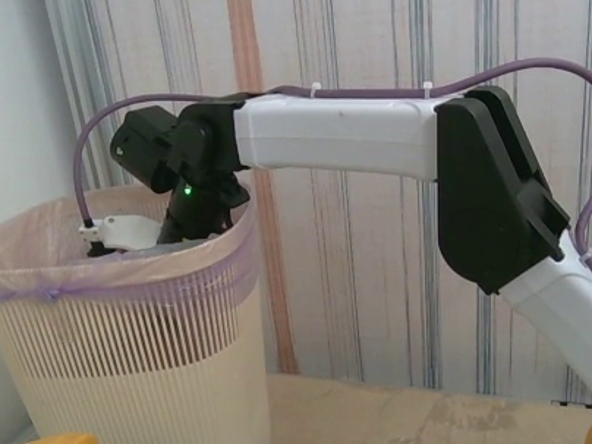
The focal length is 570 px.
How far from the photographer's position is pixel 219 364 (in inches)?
20.02

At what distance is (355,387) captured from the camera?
2.474 ft

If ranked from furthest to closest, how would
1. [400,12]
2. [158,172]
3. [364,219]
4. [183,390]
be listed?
[364,219]
[400,12]
[158,172]
[183,390]

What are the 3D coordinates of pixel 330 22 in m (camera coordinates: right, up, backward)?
(0.042, 0.239, -0.694)

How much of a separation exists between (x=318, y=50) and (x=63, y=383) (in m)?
0.469

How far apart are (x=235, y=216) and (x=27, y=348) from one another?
0.205 meters

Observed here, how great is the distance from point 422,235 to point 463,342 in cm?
16.3

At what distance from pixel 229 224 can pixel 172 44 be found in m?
0.369

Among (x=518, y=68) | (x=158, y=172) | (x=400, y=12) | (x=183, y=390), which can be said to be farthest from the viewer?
(x=400, y=12)

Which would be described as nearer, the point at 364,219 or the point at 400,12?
the point at 400,12

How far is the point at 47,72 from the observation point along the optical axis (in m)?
0.861

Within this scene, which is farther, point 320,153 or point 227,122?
point 227,122

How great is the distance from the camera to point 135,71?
2.666 feet

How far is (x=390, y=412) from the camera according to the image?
2.278 feet

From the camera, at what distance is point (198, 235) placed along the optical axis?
1.670 feet

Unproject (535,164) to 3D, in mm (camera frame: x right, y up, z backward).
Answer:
(183, 44, -427)

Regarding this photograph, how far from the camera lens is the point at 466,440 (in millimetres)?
631

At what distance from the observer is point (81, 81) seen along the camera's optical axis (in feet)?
2.700

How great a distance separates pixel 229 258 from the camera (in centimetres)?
48.7

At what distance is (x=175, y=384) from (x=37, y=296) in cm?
13.2

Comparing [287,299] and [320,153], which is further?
[287,299]

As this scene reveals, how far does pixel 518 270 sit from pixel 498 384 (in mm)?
453

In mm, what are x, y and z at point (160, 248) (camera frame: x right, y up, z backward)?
(-114, -23, -492)
